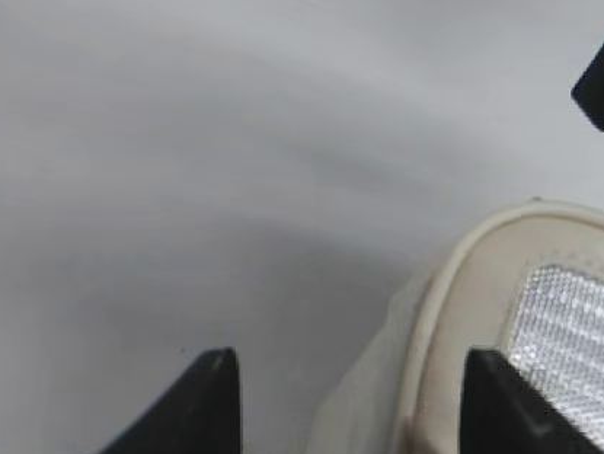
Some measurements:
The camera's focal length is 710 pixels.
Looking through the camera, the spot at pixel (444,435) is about 13.3 cm away.
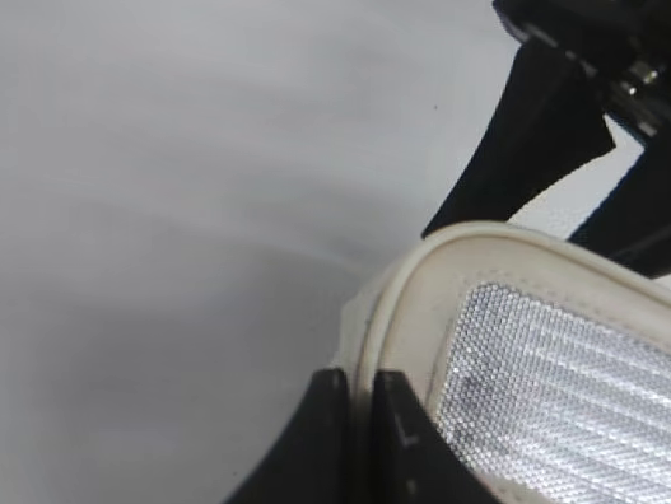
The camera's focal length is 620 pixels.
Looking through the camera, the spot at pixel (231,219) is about 26.9 cm away.
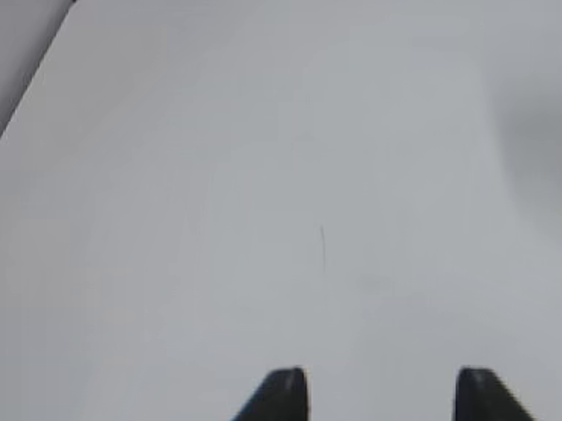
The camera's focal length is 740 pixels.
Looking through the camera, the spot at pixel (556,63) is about 57.4 cm away.
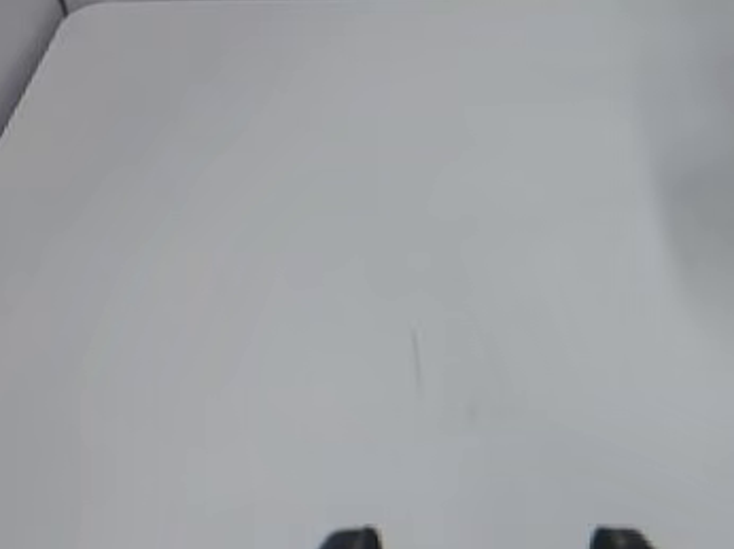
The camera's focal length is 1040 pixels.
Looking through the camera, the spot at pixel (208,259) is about 51.9 cm away.
